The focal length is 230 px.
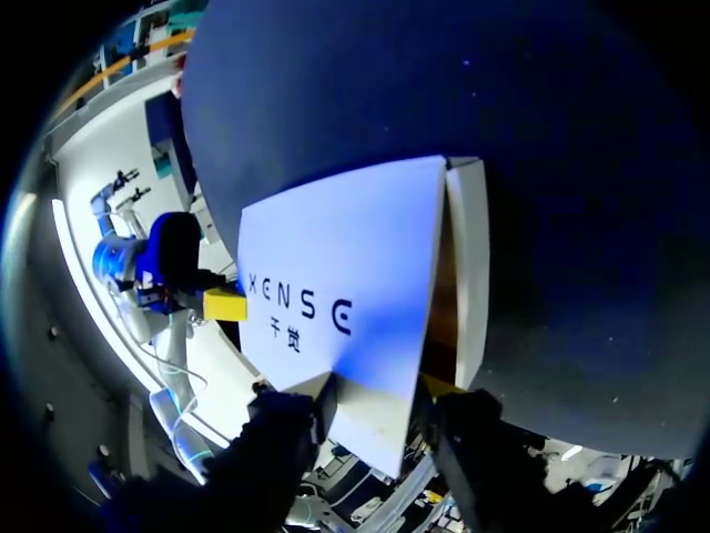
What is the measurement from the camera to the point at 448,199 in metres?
0.07

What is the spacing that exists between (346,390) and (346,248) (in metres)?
0.07

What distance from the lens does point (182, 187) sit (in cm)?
90.5

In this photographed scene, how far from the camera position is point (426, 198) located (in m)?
0.07

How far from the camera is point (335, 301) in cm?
11.0

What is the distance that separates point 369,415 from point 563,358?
12.2 centimetres

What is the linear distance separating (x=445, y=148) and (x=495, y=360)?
142mm

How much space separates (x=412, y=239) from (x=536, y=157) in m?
0.07

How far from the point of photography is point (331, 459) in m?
3.86

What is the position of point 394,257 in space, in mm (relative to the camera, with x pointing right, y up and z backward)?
(8, 10, -84)

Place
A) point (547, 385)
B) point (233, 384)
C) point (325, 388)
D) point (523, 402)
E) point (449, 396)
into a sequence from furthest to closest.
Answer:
point (233, 384) > point (523, 402) > point (547, 385) > point (325, 388) > point (449, 396)

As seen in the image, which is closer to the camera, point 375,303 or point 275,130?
point 375,303

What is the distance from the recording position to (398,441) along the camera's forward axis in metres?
0.09

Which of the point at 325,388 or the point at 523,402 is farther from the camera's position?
the point at 523,402

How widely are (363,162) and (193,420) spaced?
4.15m

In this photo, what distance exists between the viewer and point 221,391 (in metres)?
2.74

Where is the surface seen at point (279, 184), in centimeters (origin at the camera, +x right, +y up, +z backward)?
(-9.5, 10.4, -21.1)

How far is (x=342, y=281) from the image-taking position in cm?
10.4

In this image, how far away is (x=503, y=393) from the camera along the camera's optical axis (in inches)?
6.21

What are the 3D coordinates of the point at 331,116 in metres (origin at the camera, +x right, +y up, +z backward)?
(-0.026, 0.111, -0.122)

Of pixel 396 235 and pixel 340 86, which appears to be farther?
pixel 340 86

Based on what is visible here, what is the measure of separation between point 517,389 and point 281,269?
195mm

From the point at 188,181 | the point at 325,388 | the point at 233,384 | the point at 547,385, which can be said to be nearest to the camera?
the point at 325,388
